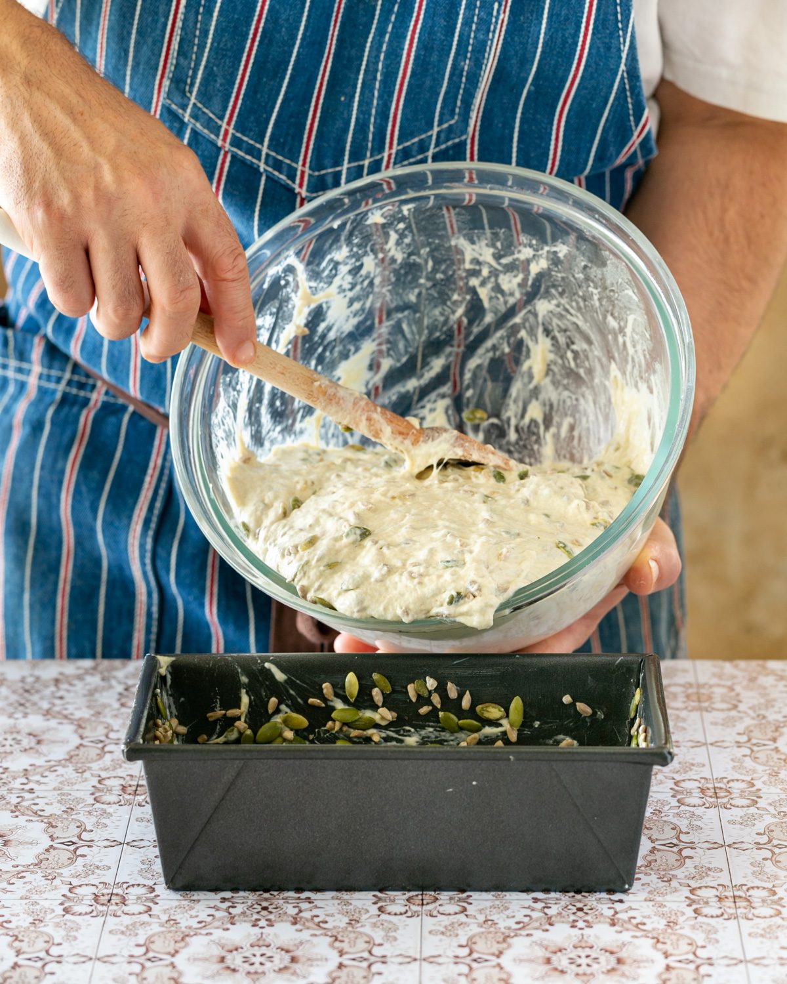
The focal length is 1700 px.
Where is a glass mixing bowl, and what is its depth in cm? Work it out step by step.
Location: (454, 348)
Edges: (175, 376), (690, 344)
Span in the image = sqrt((690 - 175)^2 + (376 - 344)^2) = 516 px
Real span: about 26.4 cm
Depth = focal length * real span / span in the image = 1700 * 26.4 / 516 = 87.0 cm
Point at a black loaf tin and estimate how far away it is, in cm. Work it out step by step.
Location: (403, 783)
Edges: (147, 779), (671, 756)
Span in the image = sqrt((671 - 147)^2 + (779 - 756)^2) = 525 px
Real span: about 21.9 cm
Depth = focal length * real span / span in the image = 1700 * 21.9 / 525 = 70.9 cm
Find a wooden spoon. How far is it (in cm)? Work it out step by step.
Location: (357, 409)
Edges: (192, 332), (513, 468)
Span in the image = sqrt((513 - 192)^2 + (468 - 332)^2) = 349 px
Real span: about 16.8 cm
Depth = focal length * real span / span in the image = 1700 * 16.8 / 349 = 81.8 cm
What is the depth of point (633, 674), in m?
0.75
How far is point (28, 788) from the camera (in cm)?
80.0
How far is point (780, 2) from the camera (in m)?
0.89
